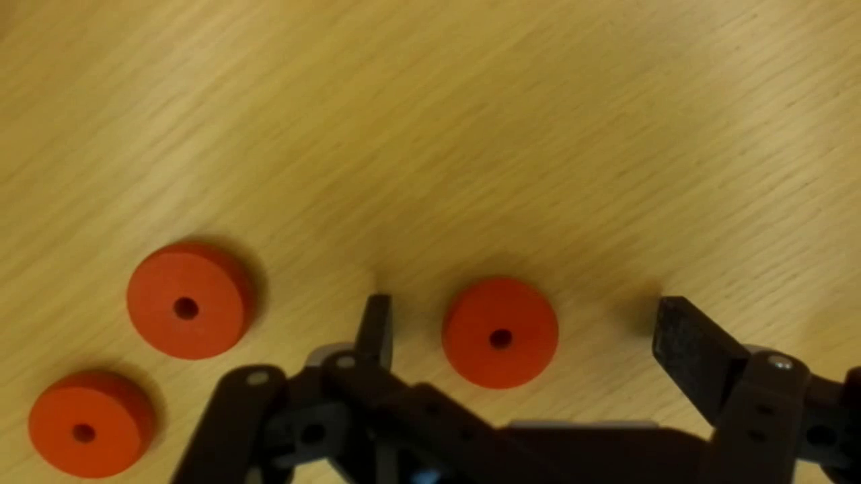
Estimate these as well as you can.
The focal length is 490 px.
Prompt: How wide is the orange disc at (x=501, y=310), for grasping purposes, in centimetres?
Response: 3.6

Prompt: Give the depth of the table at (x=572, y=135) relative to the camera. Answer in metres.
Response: 0.148

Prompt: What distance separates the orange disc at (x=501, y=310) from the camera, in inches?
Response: 6.0

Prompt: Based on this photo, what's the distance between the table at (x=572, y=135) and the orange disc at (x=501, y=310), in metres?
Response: 0.057

